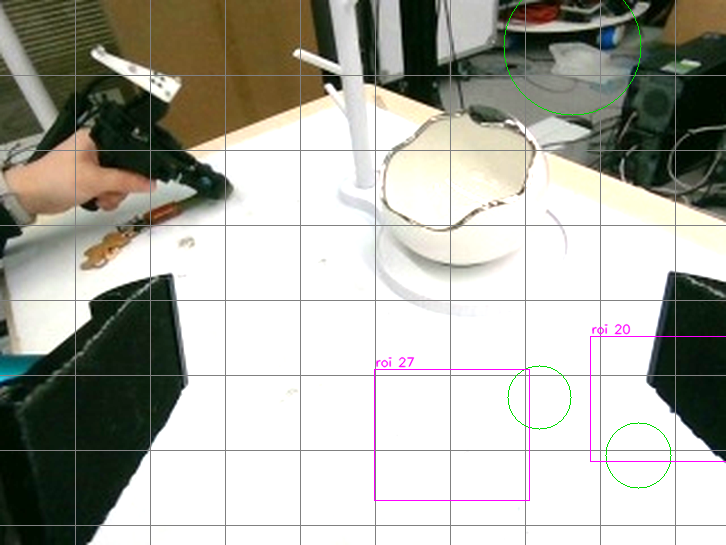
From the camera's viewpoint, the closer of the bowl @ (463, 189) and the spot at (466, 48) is the bowl @ (463, 189).
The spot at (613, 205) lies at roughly 49.1 centimeters from the camera.
